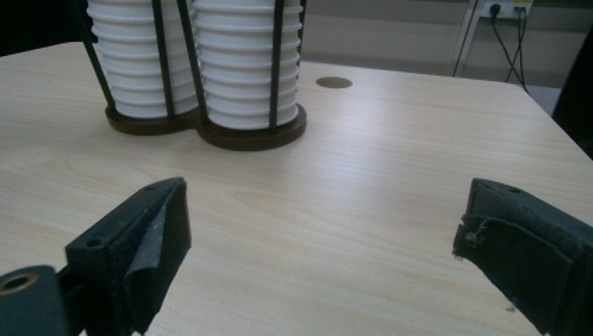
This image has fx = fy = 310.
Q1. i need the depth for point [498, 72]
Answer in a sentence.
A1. The depth of point [498, 72] is 143.1 cm.

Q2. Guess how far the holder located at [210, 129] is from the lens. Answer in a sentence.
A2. The holder located at [210, 129] is at a depth of 26.7 cm.

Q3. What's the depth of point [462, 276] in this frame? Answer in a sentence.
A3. Judging by eye, point [462, 276] is 15.9 cm from the camera.

